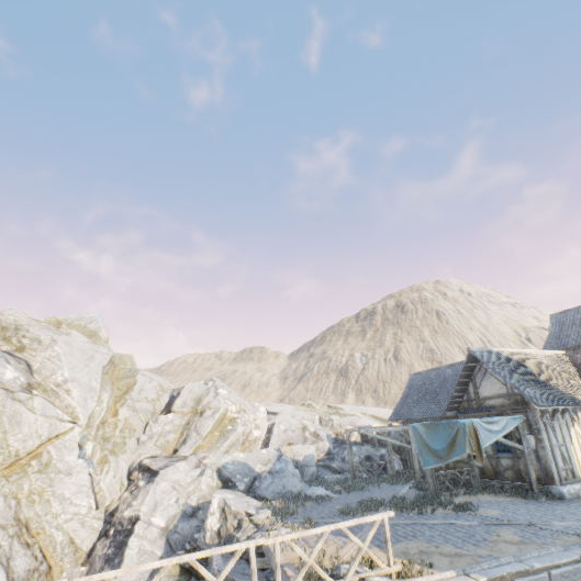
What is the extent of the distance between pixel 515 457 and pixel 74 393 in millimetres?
22536

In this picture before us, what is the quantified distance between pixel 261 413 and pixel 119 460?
10029mm

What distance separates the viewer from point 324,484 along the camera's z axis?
61.5 ft

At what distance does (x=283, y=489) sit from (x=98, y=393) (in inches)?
491

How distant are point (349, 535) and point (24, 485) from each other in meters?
16.0

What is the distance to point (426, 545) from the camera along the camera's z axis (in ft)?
29.9

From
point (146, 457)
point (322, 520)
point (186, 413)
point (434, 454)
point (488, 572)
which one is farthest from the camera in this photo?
point (186, 413)

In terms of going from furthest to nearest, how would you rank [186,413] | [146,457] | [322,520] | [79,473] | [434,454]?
[186,413] → [146,457] → [79,473] → [434,454] → [322,520]

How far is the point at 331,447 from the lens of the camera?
993 inches

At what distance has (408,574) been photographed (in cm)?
721

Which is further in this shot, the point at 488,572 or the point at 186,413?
the point at 186,413

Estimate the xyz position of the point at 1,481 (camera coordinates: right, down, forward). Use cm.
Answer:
(-1240, 830, 1490)

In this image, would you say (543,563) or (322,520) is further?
(322,520)

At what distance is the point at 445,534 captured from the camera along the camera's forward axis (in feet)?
32.5

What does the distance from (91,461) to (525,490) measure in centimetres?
2042

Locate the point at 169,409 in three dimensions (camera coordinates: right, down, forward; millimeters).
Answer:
(-8289, 8299, 23912)

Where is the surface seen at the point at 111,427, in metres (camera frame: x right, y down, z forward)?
(-10.66, 8.31, 20.74)

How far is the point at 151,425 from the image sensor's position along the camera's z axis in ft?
72.7

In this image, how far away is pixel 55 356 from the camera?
20.9 metres

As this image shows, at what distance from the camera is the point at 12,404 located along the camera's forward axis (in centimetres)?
1701

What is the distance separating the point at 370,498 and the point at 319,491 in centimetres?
274

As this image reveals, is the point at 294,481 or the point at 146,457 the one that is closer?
the point at 294,481

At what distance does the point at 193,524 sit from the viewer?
52.9 feet
